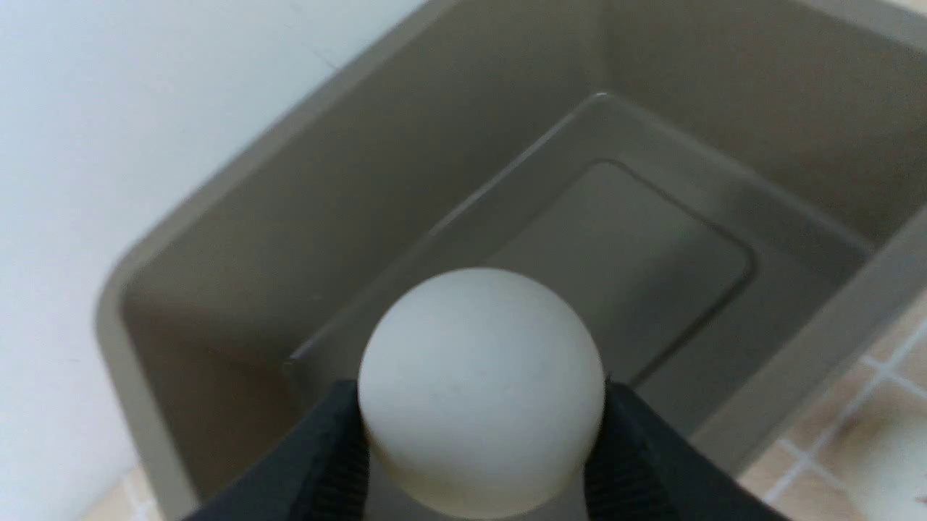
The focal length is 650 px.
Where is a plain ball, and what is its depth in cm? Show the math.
Position in the image: (481, 380)
Opposite edges: (359, 393), (603, 393)
Apparent size = 603 - 359 = 244 px
Physical size ~ 3.9 cm
Depth = focal length * physical size / apparent size = 650 * 3.9 / 244 = 10.4 cm
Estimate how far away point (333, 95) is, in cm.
29.3
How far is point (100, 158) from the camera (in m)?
0.263
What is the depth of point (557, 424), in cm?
9.9
